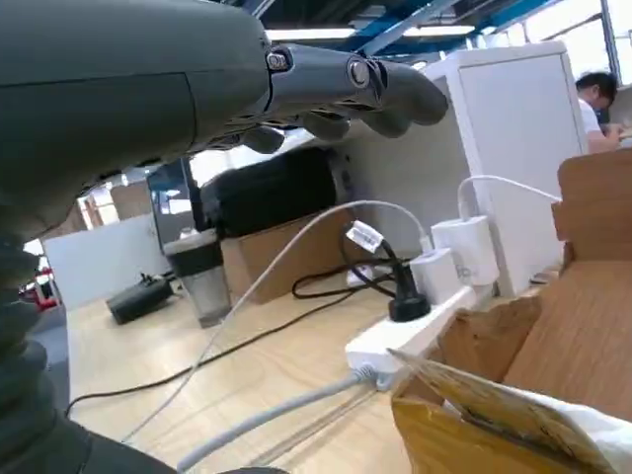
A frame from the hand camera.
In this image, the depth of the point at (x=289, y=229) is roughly 29 inches.
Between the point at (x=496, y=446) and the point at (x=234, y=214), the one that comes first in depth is the point at (x=496, y=446).
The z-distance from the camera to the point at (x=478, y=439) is 5 inches.
